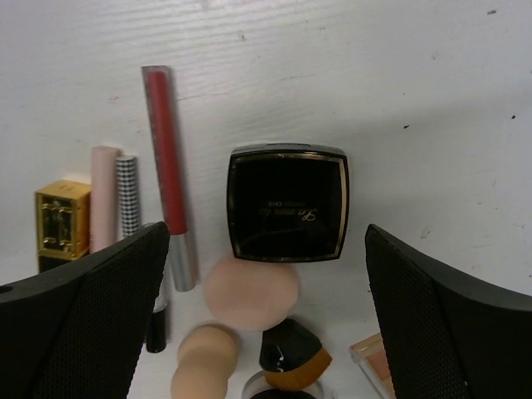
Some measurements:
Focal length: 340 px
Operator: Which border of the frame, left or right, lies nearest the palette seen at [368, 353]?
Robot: right
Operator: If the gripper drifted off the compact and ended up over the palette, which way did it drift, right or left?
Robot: right
